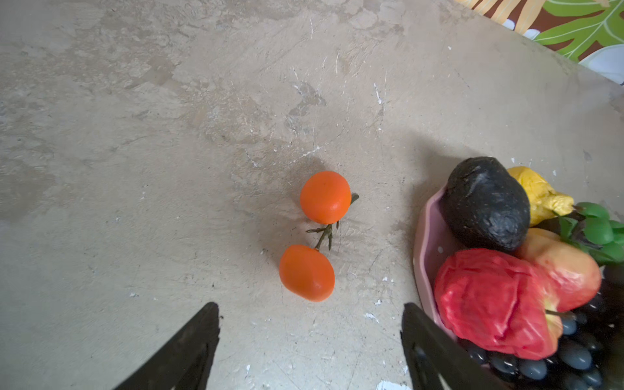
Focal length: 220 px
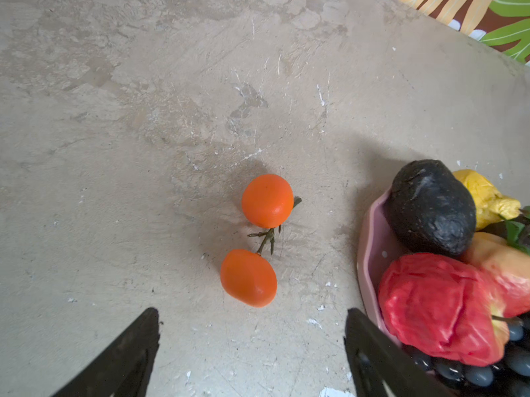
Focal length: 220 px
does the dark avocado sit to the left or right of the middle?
right

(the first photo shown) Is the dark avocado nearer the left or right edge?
right

